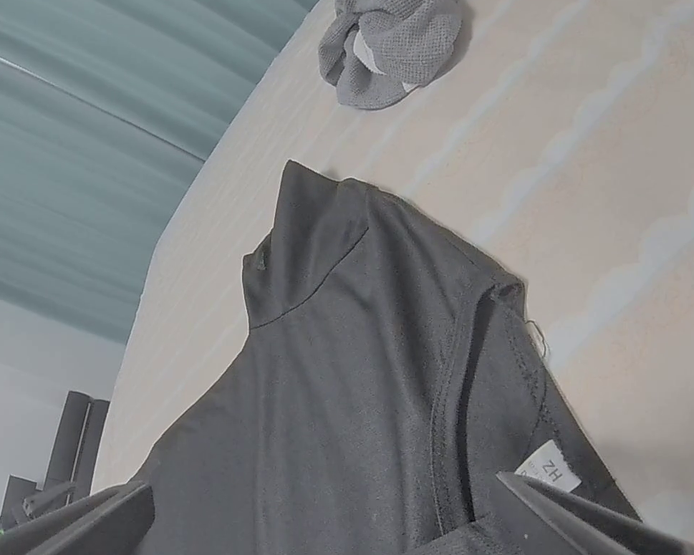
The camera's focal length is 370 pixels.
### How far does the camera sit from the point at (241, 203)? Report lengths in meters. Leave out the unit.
0.614

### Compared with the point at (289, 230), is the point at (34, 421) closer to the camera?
no

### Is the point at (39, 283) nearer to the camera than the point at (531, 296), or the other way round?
point at (531, 296)

